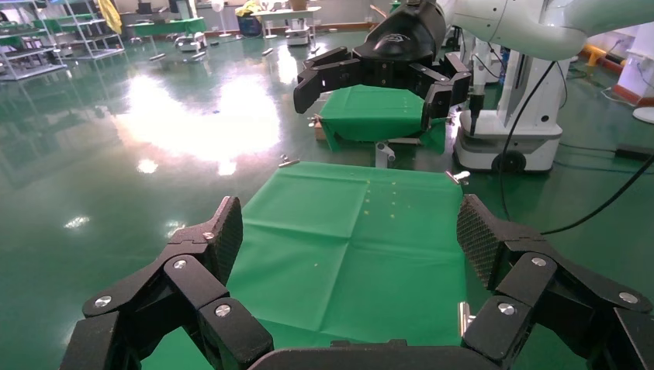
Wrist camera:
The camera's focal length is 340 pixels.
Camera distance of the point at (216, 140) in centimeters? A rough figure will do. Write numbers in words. two hundred sixty-nine centimetres
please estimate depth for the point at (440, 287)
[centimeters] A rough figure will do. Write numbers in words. sixty-eight centimetres
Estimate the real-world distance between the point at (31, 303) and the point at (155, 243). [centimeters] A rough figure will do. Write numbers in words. fifty-three centimetres
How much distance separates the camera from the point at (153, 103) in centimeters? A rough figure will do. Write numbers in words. three hundred thirty-five centimetres
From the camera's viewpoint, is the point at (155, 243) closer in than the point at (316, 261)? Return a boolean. false
